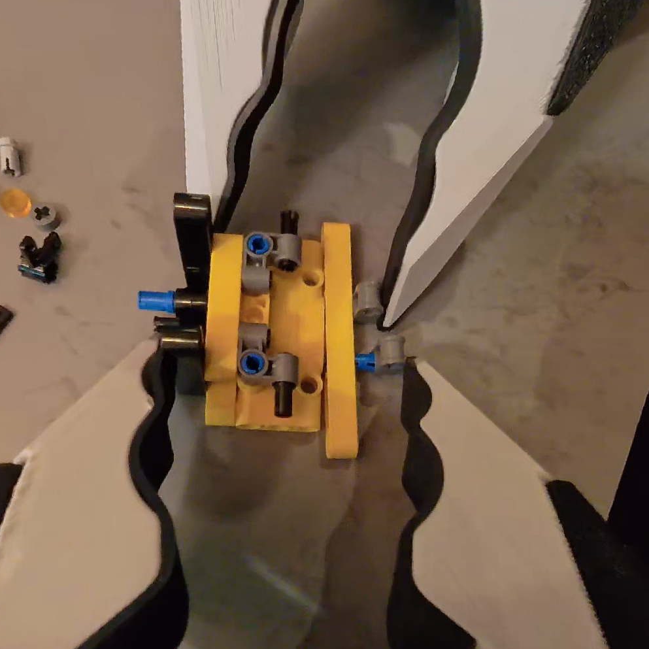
As far as I can tell, the small yellow brick assembly near (282, 321) is 150 mm from the camera.
In this image, the depth of point (173, 176) is roughly 171 mm.
The z-distance from the camera to point (394, 463) is 148 mm.
In the comparison between point (229, 31) and point (599, 448), the closer to the camera is point (229, 31).
